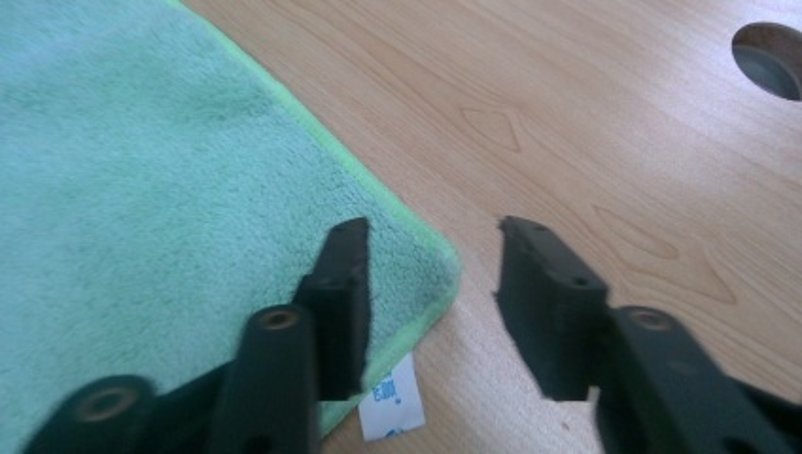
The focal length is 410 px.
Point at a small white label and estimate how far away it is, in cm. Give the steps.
Position in the image: (394, 407)
Edge pixels: (360, 403), (418, 391)
Size in pixels = sqrt((418 - 360)^2 + (403 - 391)^2) = 59 px
Real size: about 1.9 cm
Distance from the camera = focal length * real size / size in pixels = 410 * 1.9 / 59 = 13.2 cm
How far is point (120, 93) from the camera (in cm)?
15.2
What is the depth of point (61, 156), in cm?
13.6
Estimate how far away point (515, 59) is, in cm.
19.2
